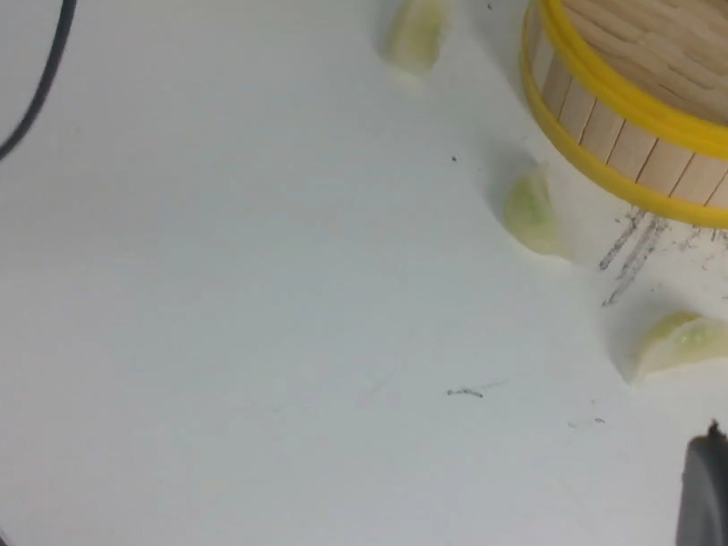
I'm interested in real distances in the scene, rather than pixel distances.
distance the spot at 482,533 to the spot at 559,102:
231 mm
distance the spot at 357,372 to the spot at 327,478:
52 mm
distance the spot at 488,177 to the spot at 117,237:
195 mm
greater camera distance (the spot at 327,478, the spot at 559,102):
The spot at 559,102
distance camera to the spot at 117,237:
420 mm
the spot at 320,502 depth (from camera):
349 mm
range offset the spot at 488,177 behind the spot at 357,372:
61 mm
